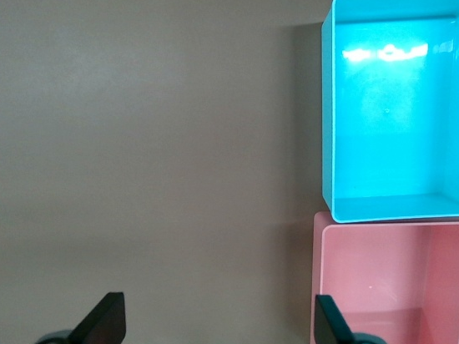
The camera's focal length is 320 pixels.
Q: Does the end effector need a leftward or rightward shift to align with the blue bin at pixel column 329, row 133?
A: right
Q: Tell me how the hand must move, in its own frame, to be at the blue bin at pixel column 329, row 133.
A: Right 133 mm, then up 97 mm, then forward 302 mm
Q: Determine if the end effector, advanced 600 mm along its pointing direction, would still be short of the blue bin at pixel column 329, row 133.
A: No
